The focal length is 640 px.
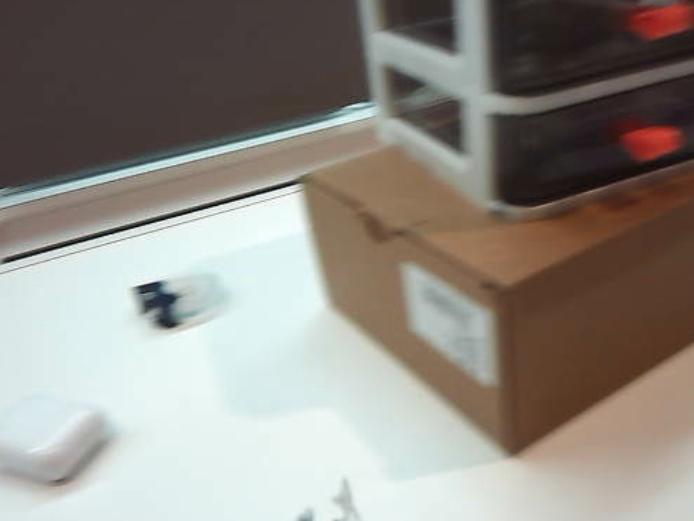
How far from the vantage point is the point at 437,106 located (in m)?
0.35

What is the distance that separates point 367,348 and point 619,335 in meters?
0.14

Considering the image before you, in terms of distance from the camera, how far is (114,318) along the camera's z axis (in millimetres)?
432

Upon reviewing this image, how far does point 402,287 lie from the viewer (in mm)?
306

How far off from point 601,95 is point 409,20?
128 mm

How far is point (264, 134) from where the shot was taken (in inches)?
28.29

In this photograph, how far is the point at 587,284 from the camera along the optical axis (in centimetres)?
26.4

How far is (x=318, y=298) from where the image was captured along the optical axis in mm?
417

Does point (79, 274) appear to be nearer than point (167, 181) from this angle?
Yes

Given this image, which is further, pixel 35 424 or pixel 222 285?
pixel 222 285

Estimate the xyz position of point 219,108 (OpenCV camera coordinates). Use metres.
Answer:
(-0.133, -0.159, 0.688)

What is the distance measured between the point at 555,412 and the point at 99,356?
268 mm

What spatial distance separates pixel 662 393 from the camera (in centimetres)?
30.0

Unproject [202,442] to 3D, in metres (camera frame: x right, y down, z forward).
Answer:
(-0.071, 0.090, 0.316)

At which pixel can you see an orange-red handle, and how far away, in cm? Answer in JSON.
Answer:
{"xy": [649, 143], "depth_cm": 27.7}

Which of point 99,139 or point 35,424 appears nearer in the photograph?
point 35,424

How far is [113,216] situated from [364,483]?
400 mm

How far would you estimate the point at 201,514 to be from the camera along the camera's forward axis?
278 mm
